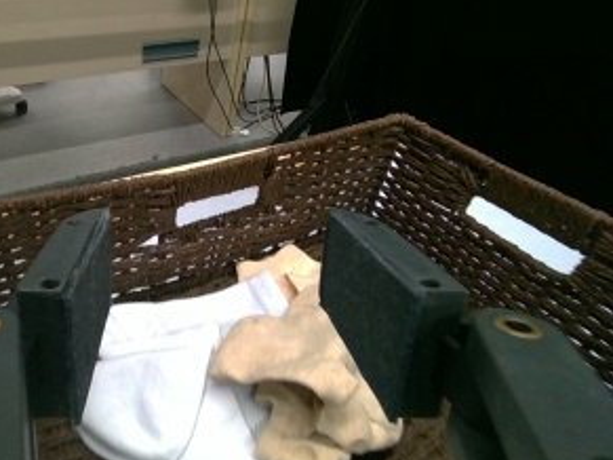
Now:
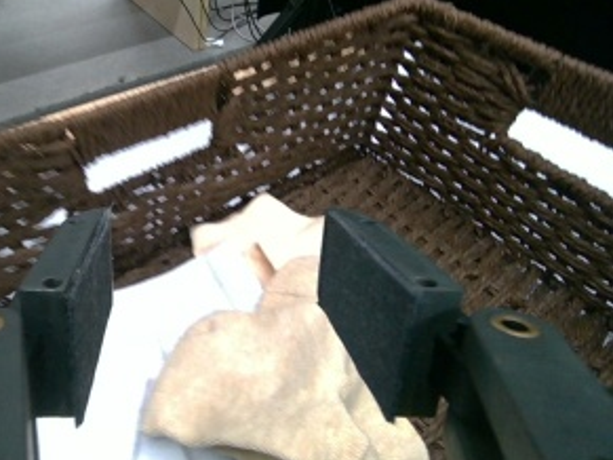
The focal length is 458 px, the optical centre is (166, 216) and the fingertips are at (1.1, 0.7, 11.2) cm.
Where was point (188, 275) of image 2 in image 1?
[234, 294]
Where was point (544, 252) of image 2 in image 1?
[496, 300]
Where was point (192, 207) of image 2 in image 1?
[239, 247]
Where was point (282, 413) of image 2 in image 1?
[304, 363]
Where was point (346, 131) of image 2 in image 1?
[353, 205]
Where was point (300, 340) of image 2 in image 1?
[315, 332]
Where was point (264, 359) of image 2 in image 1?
[291, 340]
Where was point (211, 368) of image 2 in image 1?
[256, 342]
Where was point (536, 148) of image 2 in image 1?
[484, 223]
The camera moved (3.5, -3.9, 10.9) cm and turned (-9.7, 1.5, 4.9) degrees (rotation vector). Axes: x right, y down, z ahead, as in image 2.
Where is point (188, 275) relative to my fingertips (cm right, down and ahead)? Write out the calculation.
Match in image 1: (234, 294)
Lens distortion: small
Corrected for the turn = (234, 294) rotated by (9.7, -1.5, -4.9) degrees = (224, 210)
Disparity in y = 210 - 275 = -65 px
Pixels from centre = 210 - 216 = -6 px
Depth = (focal length * move down - pixels from centre * move ahead) / disparity = (458 * (-3.9) - (-6) * 10.9) / (-65) = (-1786.2 - (-65.4)) / (-65) = -1720.8 / (-65) = 26.5 cm
Right of the camera = (x - centre x) * depth / focal length = (188 - 166) * 26.5 / 458 = 1.3 cm
Down from the camera = (y - centre y) * depth / focal length = (275 - 216) * 26.5 / 458 = 3.4 cm
Offset = (right, down, depth) - fingertips = (1.3, 3.4, 26.5) - (1.1, 0.7, 11.2) = (0.2, 2.7, 15.3) cm
Between the fingers? no
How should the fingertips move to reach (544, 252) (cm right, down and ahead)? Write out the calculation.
Match in image 1: (496, 300)
Lens distortion: small
Corrected for the turn = (496, 300) rotated by (9.7, -1.5, -4.9) degrees = (477, 194)
Disparity in x = 477 - 544 = -67 px
Pixels from centre = 477 - 166 = 311 px
Depth = (focal length * move right - pixels from centre * move ahead) / disparity = (458 * 3.5 - 311 * 10.9) / (-67) = (1603 - 3389.9) / (-67) = -1786.9 / (-67) = 26.7 cm
Right of the camera: about 22.3 cm
Down from the camera: about 2.1 cm
Offset = (right, down, depth) - fingertips = (22.3, 2.1, 26.7) - (1.1, 0.7, 11.2) = (21.2, 1.4, 15.5) cm
Between the fingers? no
